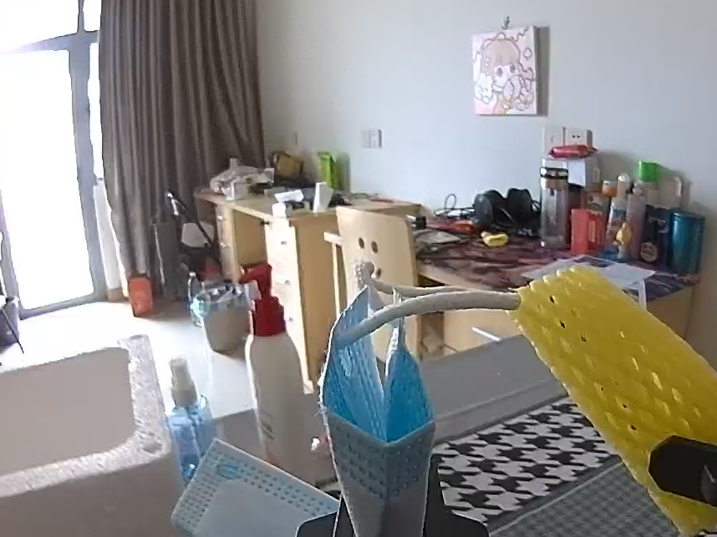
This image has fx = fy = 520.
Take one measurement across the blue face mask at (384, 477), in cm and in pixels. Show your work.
Real size ~ 1.4 cm
Edges: (341, 485), (428, 470)
Size in pixels = sqrt((428 - 341)**2 + (485 - 470)**2) = 88 px
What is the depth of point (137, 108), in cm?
294.0
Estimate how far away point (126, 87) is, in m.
2.849
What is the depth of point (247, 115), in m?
3.355
